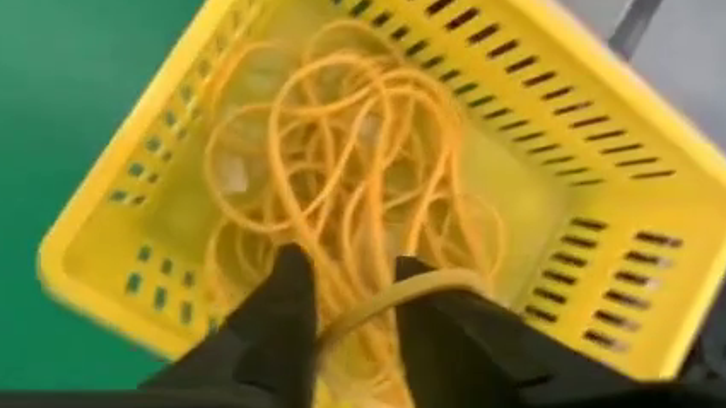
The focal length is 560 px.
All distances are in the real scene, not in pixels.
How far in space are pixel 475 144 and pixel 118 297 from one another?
125 millimetres

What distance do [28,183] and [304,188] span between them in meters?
0.078

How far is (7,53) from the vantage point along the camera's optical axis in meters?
0.143

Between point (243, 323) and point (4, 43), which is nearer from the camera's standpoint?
point (243, 323)

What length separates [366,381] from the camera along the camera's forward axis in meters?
0.147

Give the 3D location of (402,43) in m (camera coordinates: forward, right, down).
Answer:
(0.168, 0.011, -0.049)

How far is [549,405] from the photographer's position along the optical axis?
58mm

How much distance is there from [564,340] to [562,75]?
0.269 feet

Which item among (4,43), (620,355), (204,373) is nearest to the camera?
(204,373)

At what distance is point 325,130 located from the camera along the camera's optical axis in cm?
15.6

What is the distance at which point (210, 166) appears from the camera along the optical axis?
0.509 feet

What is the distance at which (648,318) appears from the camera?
0.545 feet

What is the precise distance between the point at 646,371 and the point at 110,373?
0.493ft

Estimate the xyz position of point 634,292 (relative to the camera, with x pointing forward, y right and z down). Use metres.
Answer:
(0.173, 0.079, 0.026)

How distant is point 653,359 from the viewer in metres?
0.159

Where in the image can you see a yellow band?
[390, 285]

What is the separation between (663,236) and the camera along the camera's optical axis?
176mm

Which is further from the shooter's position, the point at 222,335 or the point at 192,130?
the point at 192,130
